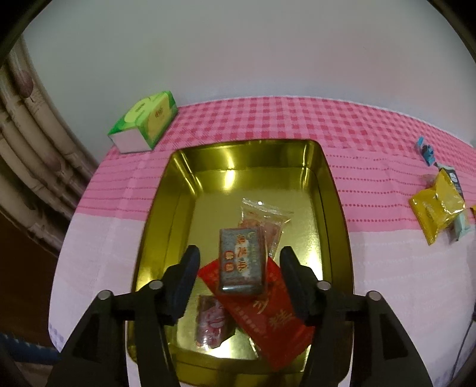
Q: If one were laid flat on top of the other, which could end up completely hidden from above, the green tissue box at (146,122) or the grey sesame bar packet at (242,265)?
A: the grey sesame bar packet
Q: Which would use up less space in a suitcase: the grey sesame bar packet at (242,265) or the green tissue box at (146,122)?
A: the grey sesame bar packet
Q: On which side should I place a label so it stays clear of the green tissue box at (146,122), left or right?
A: right
